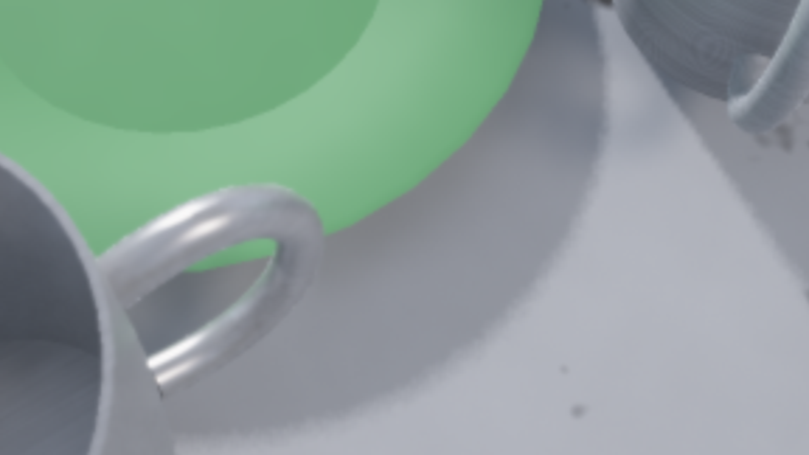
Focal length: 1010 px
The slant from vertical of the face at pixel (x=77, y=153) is 70°.
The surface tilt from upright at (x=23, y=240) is 2°.
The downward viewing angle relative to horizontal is 66°.
